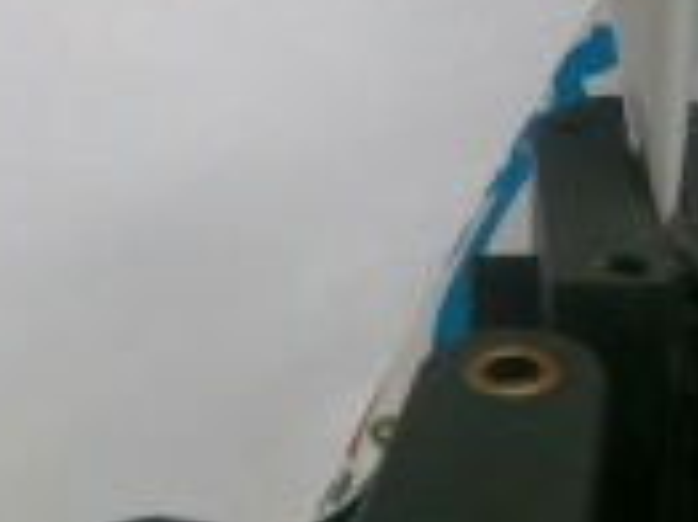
> Need depth of the spot at 253,306 from the camera. Round it. Say it as you would aloud.
thirty-six centimetres
> Let me know the depth of the spot at 322,29. Round it. Say it as you would aloud.
forty-eight centimetres
> Depth ordering question: the spot at 141,125 in front of the spot at 98,418 relative to the camera?
no
> what depth is the spot at 167,39 at
Round it. Say it as you would aloud.
forty-six centimetres
> Let me know the depth of the spot at 583,205. Round it. Say it as you would aloud.
ten centimetres
> Need depth of the spot at 34,221 from the camera. Round it. Say it as you would aloud.
thirty-seven centimetres
